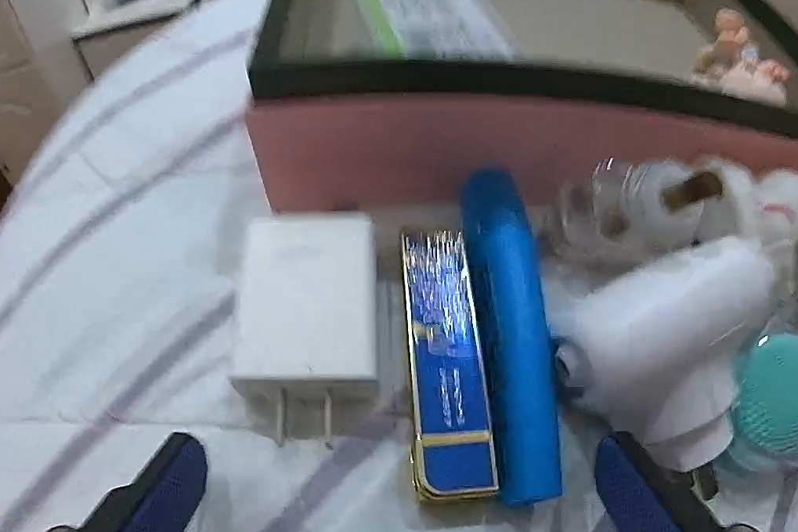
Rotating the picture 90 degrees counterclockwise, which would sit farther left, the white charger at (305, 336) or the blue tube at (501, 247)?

the blue tube

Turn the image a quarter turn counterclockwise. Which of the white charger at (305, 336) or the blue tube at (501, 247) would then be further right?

the white charger

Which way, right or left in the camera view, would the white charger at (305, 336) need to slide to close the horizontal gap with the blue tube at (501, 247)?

right

